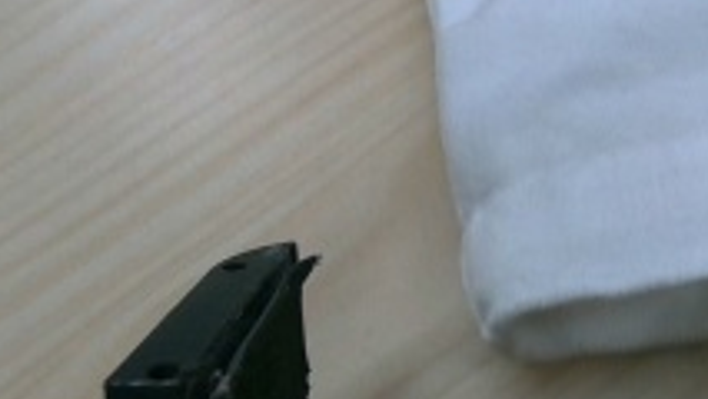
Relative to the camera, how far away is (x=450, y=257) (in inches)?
5.83

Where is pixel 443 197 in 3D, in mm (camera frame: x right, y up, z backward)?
(20, 0, -155)

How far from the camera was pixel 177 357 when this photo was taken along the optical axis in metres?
0.08

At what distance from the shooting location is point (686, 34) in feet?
0.44

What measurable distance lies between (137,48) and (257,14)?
0.03m

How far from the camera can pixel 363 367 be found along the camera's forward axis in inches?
5.58

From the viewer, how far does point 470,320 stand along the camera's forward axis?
0.461 feet

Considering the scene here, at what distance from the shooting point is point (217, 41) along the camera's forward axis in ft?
0.64

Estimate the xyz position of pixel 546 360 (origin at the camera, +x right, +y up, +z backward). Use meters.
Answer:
(0.036, -0.030, -0.130)

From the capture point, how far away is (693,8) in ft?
0.46

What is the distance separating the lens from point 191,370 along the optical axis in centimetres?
7.3

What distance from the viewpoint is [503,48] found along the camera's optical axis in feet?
0.48

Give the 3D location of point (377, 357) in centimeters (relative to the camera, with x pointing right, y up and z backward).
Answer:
(0.5, -3.1, -14.2)
